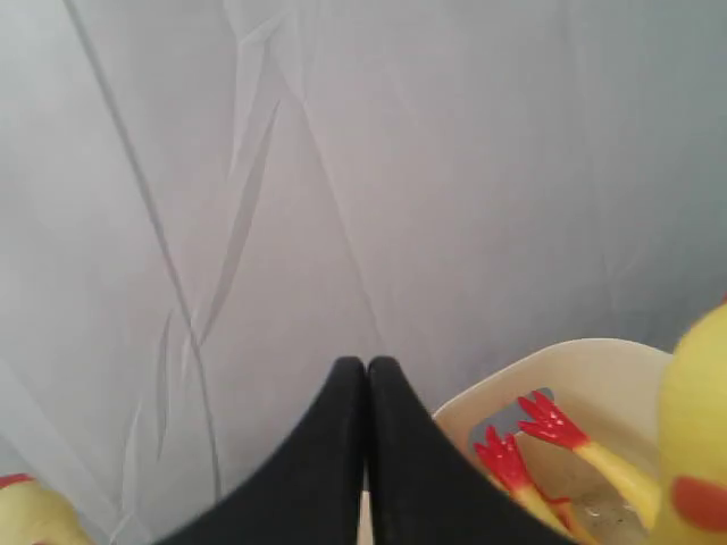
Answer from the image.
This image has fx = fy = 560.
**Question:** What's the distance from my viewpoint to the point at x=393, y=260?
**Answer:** Somewhere near 484 mm.

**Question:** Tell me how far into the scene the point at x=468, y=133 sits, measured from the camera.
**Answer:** Depth: 475 mm.

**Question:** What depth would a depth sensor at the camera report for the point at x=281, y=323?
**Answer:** About 465 mm from the camera.

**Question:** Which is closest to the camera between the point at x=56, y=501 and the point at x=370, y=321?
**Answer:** That's the point at x=56, y=501.

